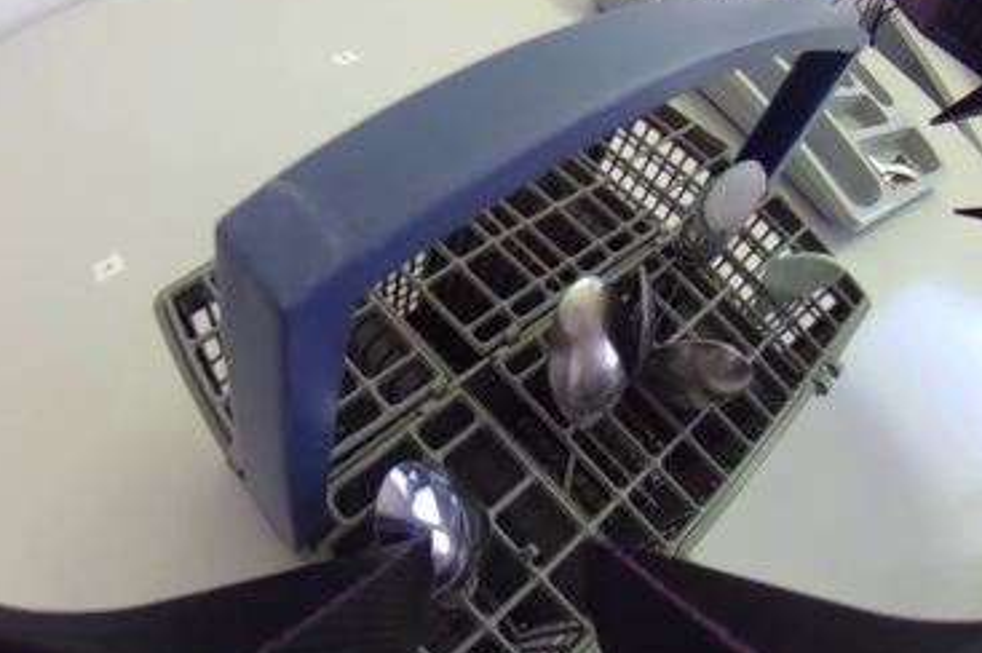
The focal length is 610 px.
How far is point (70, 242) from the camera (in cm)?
27.6
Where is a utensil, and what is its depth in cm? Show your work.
Location: (699, 376)
Edge pixels: (698, 341), (698, 408)
Apparent size = 408 - 341 = 67 px
Actual size ≈ 1.9 cm
Depth = focal length · actual size / apparent size = 610 · 1.9 / 67 = 17.3 cm
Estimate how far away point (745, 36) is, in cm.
8.9
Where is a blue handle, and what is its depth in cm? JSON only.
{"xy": [408, 175], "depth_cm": 6.4}
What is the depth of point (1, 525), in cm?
20.6
